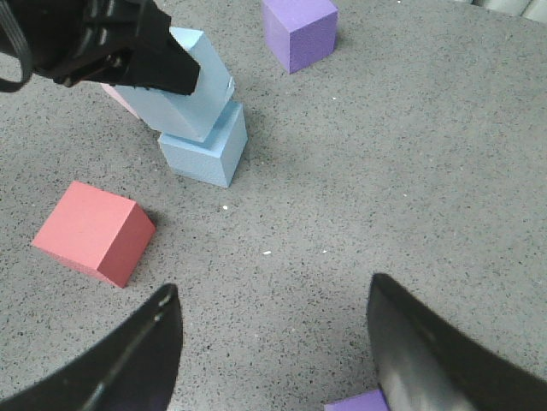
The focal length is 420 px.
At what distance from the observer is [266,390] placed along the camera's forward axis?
1.108ft

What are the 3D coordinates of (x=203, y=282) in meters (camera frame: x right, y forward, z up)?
(-0.060, 0.377, -0.078)

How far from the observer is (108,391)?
0.220 feet

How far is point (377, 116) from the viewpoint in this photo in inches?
17.84

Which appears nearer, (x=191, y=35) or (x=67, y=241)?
(x=191, y=35)

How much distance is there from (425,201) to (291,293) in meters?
0.157

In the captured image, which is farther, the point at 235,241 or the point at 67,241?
the point at 235,241

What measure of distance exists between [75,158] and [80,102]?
73mm

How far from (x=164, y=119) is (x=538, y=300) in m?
0.349

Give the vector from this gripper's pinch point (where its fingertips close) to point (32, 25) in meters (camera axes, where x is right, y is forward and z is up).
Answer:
(-0.121, 0.094, 0.116)

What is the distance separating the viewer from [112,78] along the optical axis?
25.5 cm

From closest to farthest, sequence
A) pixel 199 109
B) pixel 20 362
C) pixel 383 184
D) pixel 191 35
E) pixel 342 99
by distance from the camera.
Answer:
pixel 191 35
pixel 199 109
pixel 20 362
pixel 383 184
pixel 342 99

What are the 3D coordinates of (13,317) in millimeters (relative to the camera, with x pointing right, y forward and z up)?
(-224, 369, -105)

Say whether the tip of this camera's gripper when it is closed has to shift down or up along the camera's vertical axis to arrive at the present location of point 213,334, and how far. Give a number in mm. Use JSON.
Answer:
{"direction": "down", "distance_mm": 85}

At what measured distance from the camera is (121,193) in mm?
419

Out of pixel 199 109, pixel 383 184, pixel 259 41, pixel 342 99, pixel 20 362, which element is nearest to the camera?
pixel 199 109

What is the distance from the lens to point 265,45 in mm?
502

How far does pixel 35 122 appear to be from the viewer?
46.0 centimetres

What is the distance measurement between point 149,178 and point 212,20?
22.7 cm

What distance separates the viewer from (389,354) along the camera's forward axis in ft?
0.321

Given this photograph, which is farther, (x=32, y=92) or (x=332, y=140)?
(x=32, y=92)

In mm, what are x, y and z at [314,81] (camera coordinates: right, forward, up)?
(49, 476, 128)

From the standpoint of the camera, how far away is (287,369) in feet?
1.130

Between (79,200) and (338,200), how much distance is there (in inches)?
9.16

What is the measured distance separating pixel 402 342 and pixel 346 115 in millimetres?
389

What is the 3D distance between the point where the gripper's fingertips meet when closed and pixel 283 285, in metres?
0.263

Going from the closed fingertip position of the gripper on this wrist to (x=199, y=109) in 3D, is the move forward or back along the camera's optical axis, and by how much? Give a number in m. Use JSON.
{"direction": "forward", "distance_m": 0.213}
